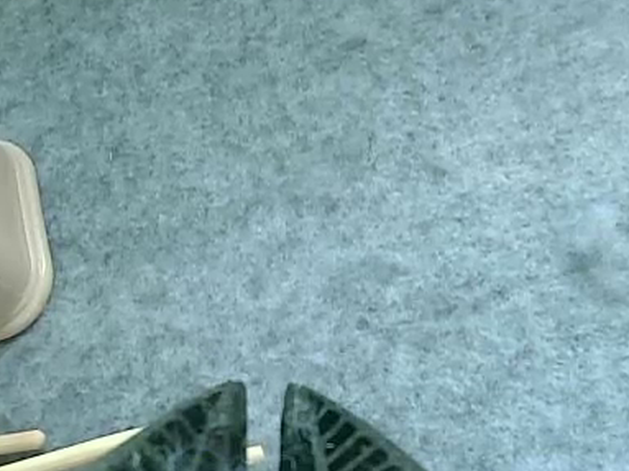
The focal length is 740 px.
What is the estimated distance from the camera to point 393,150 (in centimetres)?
23.0

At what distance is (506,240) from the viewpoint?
8.32 inches

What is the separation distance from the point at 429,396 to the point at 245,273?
0.214 ft

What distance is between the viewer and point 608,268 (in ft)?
0.665

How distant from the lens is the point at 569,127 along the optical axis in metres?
0.223

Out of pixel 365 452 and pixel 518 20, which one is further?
pixel 518 20

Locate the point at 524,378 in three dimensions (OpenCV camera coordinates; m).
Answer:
(0.055, 0.037, 0.194)

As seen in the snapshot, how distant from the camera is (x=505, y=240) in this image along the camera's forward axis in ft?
0.693

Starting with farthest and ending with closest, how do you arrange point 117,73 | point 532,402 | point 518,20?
point 117,73 > point 518,20 > point 532,402

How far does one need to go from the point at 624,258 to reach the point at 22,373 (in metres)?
0.177

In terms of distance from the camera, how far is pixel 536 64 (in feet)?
0.769

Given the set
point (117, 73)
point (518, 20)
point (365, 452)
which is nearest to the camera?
point (365, 452)

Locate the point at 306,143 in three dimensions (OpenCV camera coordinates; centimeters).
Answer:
(-0.3, -2.9, 23.7)

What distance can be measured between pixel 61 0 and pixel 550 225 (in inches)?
7.74

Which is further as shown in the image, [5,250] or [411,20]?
[411,20]

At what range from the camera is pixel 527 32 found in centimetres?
24.0

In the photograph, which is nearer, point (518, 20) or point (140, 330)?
point (140, 330)

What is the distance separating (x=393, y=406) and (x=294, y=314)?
0.039 meters

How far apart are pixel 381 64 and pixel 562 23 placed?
5.7 centimetres

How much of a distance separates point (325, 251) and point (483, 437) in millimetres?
69

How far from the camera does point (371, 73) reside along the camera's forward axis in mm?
244

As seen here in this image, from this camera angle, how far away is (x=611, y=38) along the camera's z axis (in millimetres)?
234

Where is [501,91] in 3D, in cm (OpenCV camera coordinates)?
(5.8, -4.4, 23.2)
